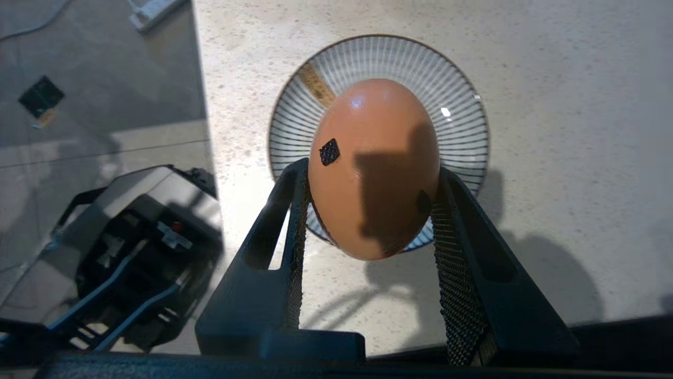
[request] What's the range from the camera to the egg at (374, 168)?
1: 5.0 centimetres
2: 18.4 centimetres
3: 9.5 centimetres
[reply] 3
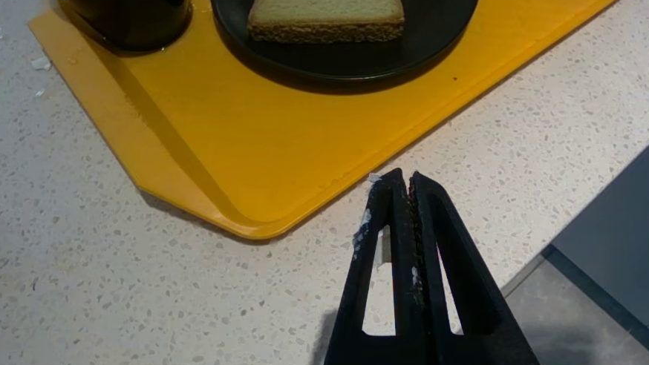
[request] What's the range from the camera to the yellow tray at (301, 159)?
1: 17.2 centimetres
2: 8.9 centimetres
3: 33.3 centimetres
[reply] 3
